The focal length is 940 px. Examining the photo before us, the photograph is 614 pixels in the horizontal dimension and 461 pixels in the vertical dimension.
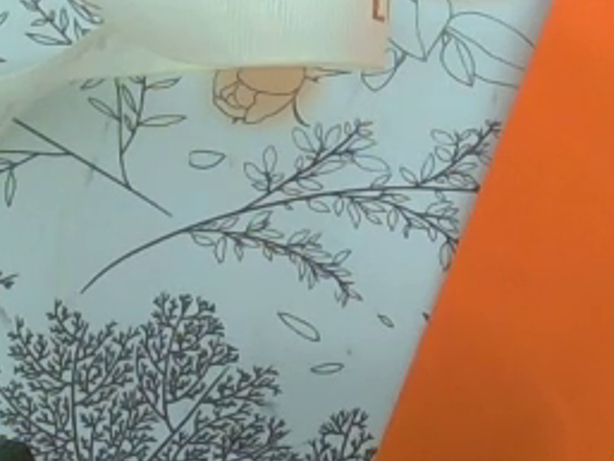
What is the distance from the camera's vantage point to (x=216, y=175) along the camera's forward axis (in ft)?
0.62

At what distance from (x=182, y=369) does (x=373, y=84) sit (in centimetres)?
7.0

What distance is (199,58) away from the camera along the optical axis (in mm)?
166

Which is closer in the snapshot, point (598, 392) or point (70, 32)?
point (598, 392)

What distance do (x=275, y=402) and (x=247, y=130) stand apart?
5.6 centimetres

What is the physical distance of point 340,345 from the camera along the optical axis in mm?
176

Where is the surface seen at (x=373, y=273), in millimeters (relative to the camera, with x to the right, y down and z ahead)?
(13, 9, 181)

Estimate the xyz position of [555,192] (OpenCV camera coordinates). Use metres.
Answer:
(0.049, -0.007, 0.187)

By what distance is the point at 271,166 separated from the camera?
0.19 meters

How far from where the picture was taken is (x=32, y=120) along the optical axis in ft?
0.63

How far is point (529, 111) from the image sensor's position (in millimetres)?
193

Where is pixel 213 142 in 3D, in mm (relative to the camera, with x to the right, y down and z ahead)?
(-19, -17, 190)

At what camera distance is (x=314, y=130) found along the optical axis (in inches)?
7.54

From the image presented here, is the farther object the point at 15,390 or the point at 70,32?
the point at 70,32

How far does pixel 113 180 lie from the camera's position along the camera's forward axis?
0.19 m

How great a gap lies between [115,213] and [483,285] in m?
0.07

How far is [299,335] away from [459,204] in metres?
0.04

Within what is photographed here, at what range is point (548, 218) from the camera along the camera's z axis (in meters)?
0.18

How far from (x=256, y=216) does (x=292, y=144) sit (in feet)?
0.06

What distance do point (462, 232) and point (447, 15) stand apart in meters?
0.05
